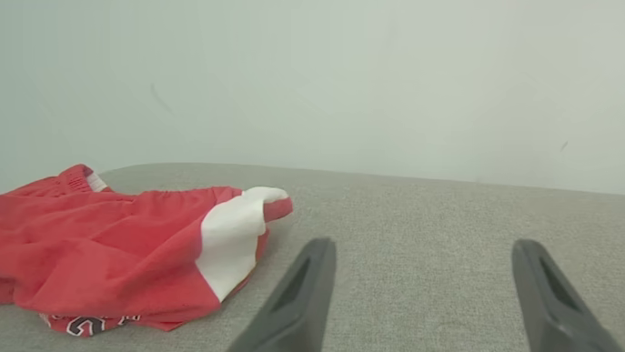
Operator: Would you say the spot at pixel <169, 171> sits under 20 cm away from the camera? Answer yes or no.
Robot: No
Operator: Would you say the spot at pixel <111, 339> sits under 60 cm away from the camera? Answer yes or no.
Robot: Yes
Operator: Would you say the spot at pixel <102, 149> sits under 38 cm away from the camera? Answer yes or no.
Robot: No
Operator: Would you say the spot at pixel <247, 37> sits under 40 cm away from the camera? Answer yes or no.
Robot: No
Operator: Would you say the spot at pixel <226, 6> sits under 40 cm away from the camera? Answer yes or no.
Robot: No
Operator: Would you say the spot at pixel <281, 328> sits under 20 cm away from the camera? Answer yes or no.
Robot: Yes
